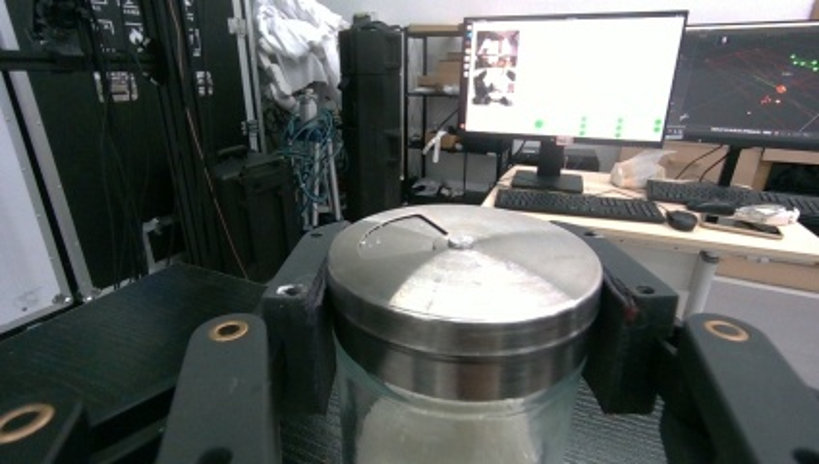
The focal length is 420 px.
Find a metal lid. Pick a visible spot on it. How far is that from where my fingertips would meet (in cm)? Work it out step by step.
Where the fingertips would meet: at (442, 255), depth ≈ 11.2 cm
Metal lid: at (464, 283), depth ≈ 7.2 cm
Forward = object depth - fingertip depth = 7.2 - 11.2 = -4.0 cm
Right of the fingertips ≈ 0.1 cm
Down from the fingertips ≈ 0.2 cm
Distance = sqrt(forward^2 + right^2 + down^2) = sqrt((-4.0)^2 + 0.1^2 + 0.2^2) = 4.0 cm
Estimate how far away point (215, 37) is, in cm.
200.5
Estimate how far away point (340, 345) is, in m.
0.08
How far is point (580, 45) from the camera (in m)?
1.19
